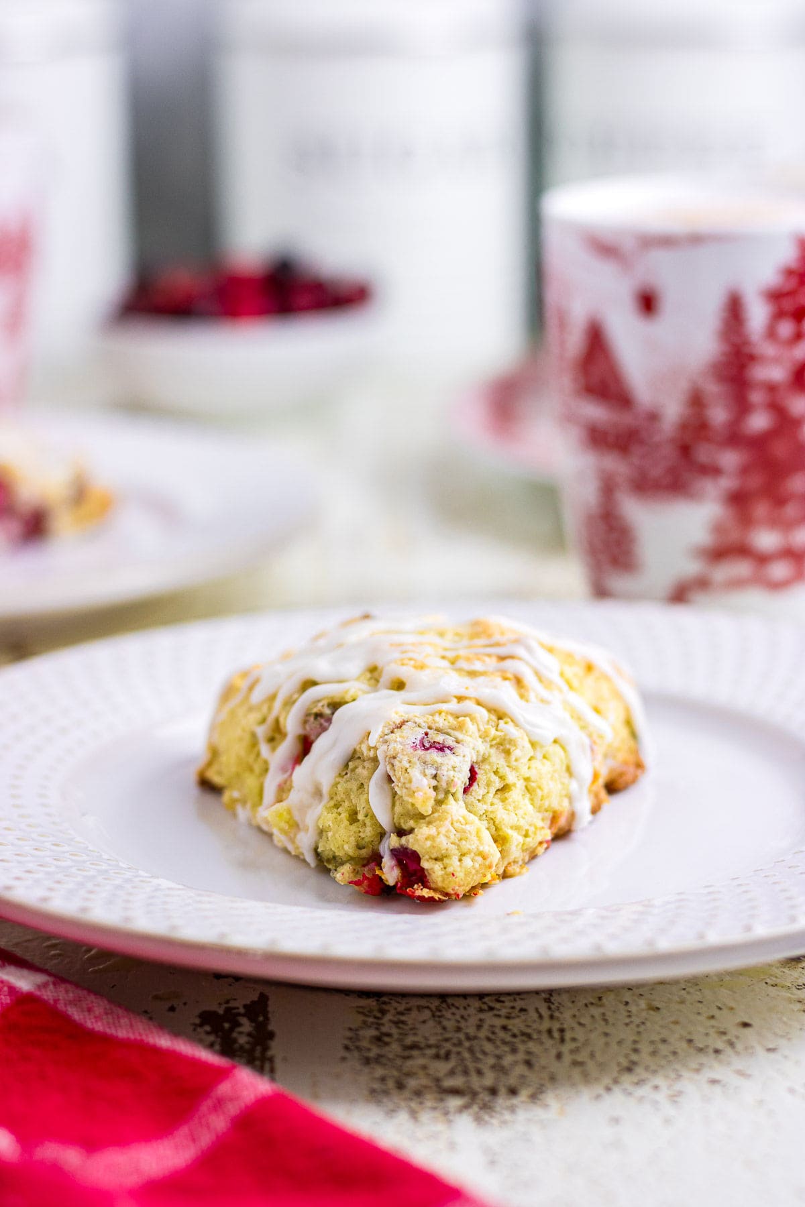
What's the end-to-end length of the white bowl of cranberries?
4.2 inches.
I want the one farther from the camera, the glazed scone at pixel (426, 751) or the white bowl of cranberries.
The white bowl of cranberries.
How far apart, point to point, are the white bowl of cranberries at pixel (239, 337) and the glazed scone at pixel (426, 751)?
16.7 inches.
